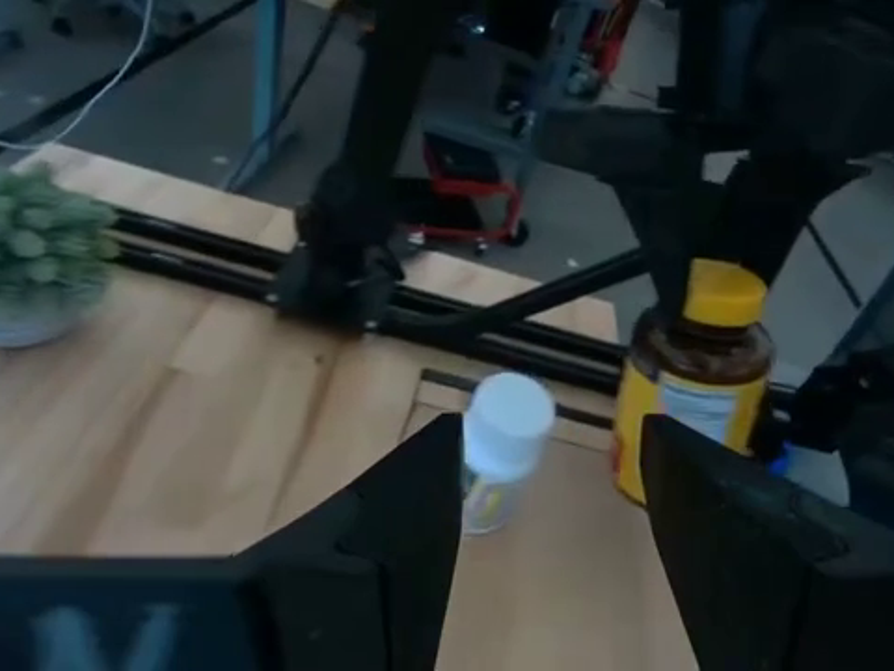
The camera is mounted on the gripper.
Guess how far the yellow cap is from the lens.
about 29.3 centimetres
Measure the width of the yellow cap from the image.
about 3.6 centimetres
